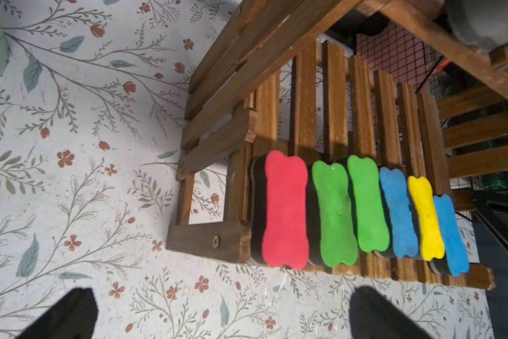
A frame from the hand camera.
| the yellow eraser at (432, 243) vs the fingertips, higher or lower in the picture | Higher. |
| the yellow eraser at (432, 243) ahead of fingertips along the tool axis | 4.6 inches. |
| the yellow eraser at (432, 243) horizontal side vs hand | Right. |
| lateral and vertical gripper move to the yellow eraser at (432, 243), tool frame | 7.5 inches to the right, then 3.7 inches down. |
